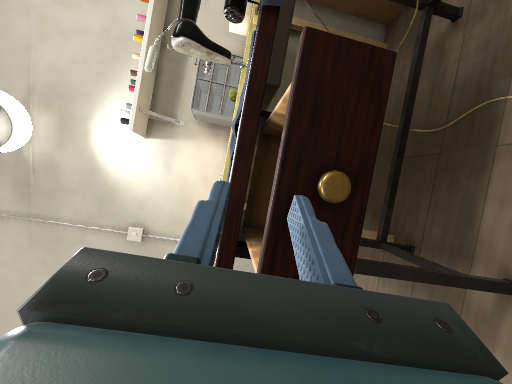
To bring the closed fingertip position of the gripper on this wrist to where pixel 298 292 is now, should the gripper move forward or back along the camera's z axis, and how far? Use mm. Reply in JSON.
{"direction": "back", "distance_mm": 91}

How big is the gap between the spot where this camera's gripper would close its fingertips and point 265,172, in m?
0.370

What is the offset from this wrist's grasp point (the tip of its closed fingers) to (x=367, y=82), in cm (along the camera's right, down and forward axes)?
(9.5, -10.2, 4.4)

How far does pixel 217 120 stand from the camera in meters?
1.156

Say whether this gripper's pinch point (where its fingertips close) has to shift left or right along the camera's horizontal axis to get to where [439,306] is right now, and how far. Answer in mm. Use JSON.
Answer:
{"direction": "right", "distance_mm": 53}

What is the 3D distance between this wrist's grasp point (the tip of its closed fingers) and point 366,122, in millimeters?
125

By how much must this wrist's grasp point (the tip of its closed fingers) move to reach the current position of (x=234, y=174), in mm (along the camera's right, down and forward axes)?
(-39, -36, 232)

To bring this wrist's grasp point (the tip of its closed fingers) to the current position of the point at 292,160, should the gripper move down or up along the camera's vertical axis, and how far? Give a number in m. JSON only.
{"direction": "up", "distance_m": 0.033}

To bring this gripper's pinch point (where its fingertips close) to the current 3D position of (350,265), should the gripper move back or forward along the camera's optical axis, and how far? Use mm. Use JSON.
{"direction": "forward", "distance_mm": 50}

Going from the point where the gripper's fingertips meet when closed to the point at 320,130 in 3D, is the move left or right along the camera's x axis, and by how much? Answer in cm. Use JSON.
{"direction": "right", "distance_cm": 5.3}

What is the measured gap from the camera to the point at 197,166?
4.092 feet

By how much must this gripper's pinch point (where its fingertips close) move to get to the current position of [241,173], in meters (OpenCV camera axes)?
(-0.028, -0.038, 0.234)

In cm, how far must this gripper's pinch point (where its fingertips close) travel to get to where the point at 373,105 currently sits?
13.8

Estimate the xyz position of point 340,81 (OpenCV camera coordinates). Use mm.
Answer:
(73, -95, 193)

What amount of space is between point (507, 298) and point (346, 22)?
4.807ft

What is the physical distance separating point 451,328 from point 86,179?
1.468m

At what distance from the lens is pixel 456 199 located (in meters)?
0.758

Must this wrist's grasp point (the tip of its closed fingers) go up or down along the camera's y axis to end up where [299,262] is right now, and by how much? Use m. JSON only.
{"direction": "down", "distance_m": 0.030}

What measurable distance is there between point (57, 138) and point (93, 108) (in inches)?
9.34

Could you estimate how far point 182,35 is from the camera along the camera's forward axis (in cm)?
53.1
